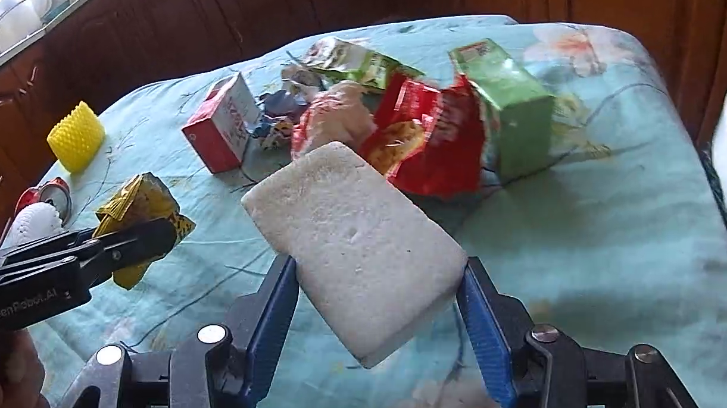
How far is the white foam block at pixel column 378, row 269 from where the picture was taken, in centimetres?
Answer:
11.2cm
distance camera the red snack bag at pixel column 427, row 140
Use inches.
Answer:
6.9in
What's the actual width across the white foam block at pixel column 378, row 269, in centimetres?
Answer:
4.7cm
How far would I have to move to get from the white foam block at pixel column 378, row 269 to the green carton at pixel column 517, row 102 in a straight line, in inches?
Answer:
4.3in
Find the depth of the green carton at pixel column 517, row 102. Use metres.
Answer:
0.167m
